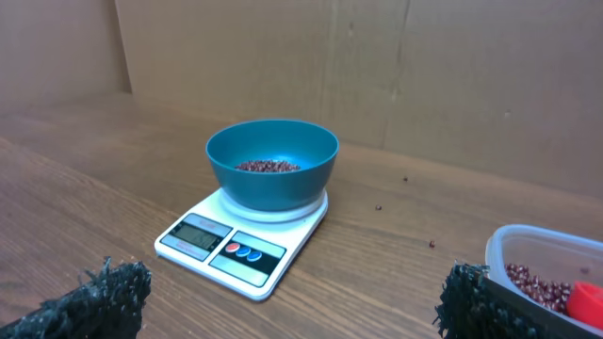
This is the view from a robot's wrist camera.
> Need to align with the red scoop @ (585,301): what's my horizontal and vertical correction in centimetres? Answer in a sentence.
To line the gripper up with the red scoop @ (585,301), it should move 24.4 cm to the right and 14.1 cm down.
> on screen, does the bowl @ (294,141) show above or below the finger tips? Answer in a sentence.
The bowl @ (294,141) appears above the finger tips in the image.
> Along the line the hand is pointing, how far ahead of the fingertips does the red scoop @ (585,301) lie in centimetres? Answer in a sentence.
Along where the gripper points, the separation between its tips and the red scoop @ (585,301) is 11.9 cm.
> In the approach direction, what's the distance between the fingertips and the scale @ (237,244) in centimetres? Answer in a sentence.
Ignoring sideways offset, the scale @ (237,244) is ahead of the fingertips along the gripper's pointing direction by 20.7 cm.
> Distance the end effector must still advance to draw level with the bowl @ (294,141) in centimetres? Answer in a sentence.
Looking down the gripper's axis, the fingertips are behind the bowl @ (294,141) by 37.1 cm.
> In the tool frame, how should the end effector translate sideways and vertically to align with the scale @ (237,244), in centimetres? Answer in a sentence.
The sideways and vertical offset from the gripper's axis to the scale @ (237,244) is 7.1 cm to the left and 15.2 cm down.
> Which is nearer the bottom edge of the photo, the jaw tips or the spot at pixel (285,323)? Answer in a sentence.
The spot at pixel (285,323) is nearer the bottom of the photo than the jaw tips.
